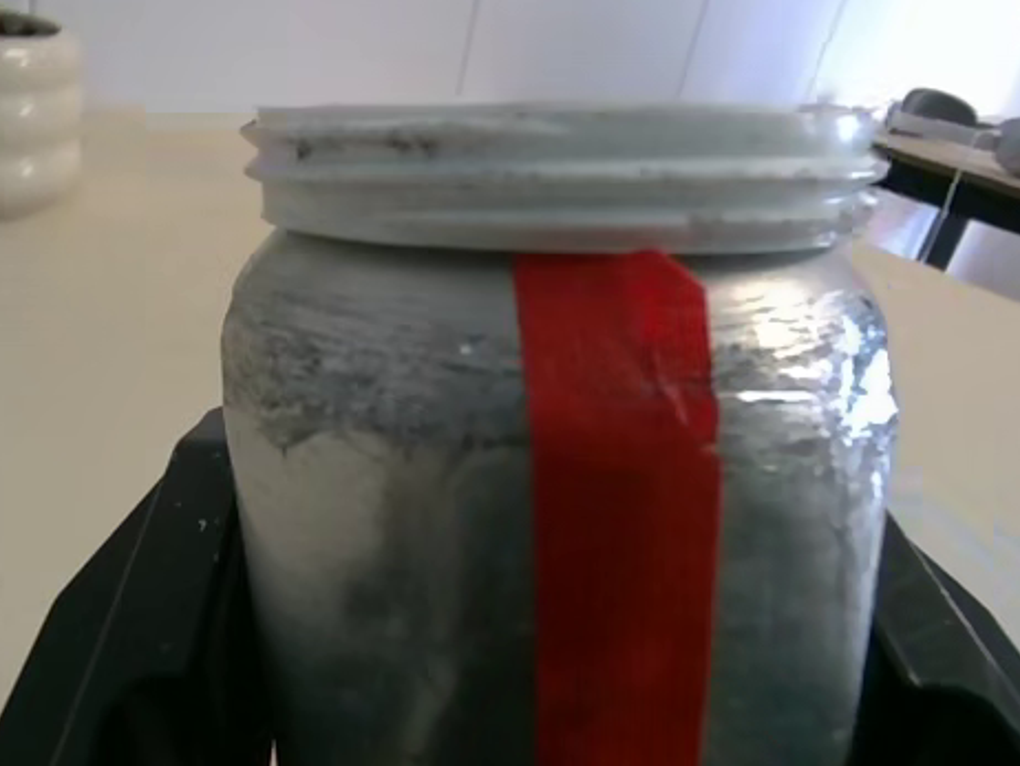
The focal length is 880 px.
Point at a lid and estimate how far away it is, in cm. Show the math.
Position in the image: (681, 177)
Endpoints: (257, 178), (875, 178)
Span in pixels = 875 − 257 = 618 px
Physical span ≈ 4.3 cm
Depth = focal length × physical span ÷ span in pixels = 880 × 4.3 ÷ 618 = 6.1 cm
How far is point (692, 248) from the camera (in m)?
0.059
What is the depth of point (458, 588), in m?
0.056
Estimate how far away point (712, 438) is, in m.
0.054
